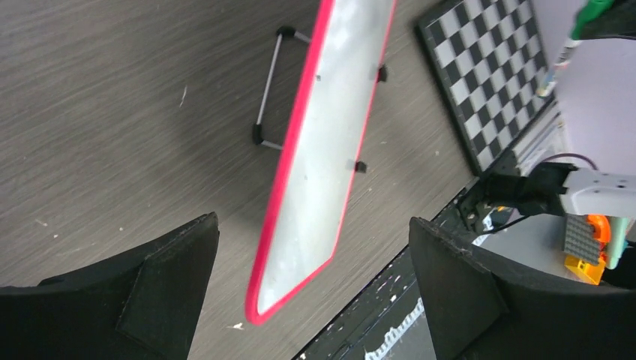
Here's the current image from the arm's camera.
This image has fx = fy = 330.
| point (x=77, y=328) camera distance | 6 centimeters. |
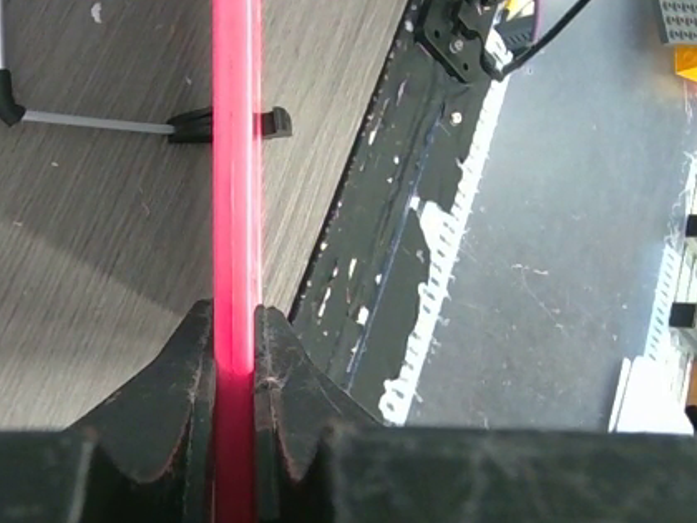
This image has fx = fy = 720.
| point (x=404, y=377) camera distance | 52 centimeters. |
